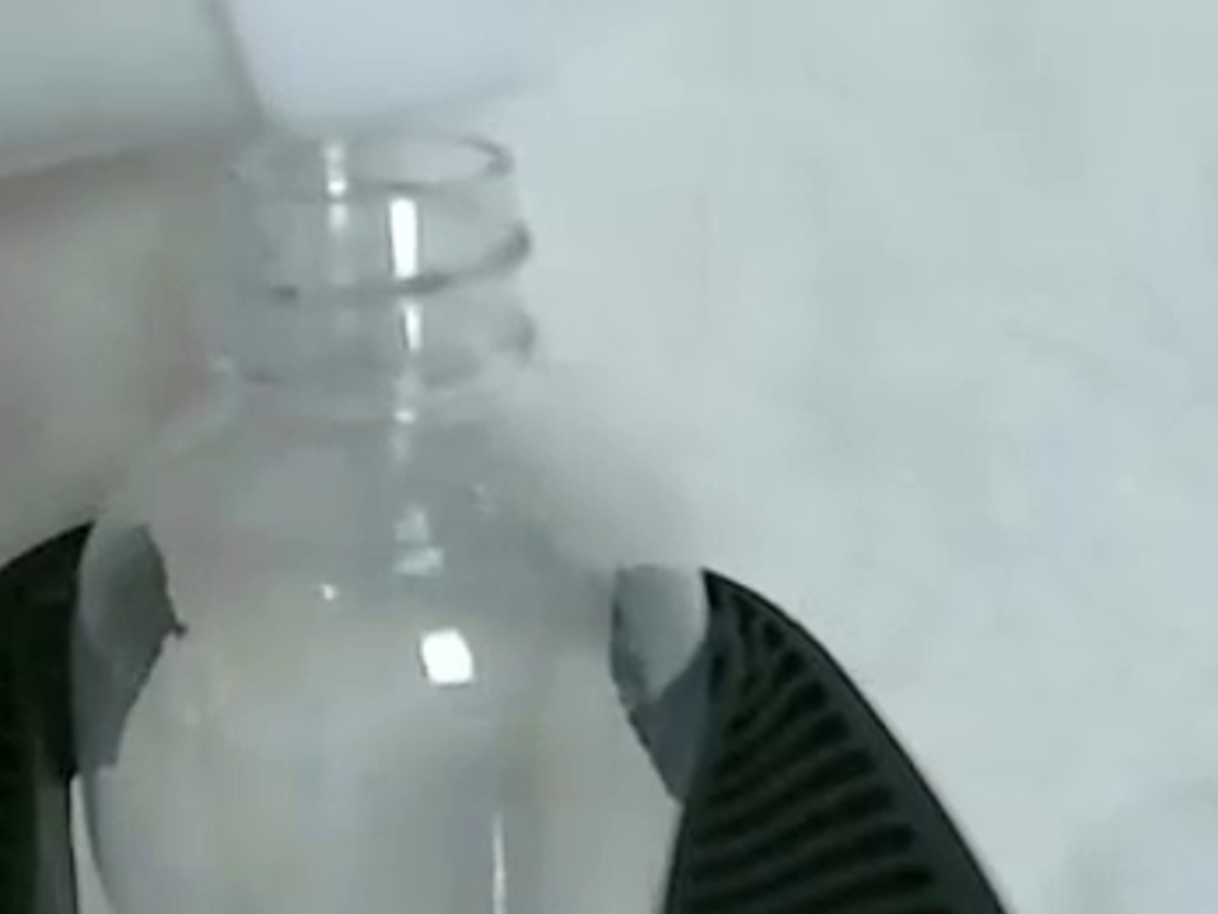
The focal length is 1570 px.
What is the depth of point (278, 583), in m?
0.121
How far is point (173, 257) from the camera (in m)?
0.126
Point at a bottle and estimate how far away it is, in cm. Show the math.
Position in the image: (386, 663)
Opposite edges: (75, 696), (701, 696)
Size in the image = 701 - 75 = 626 px
True size ≈ 4.8 cm
Depth = focal length · true size / size in the image = 1570 · 4.8 / 626 = 12.0 cm
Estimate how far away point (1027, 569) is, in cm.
13.1
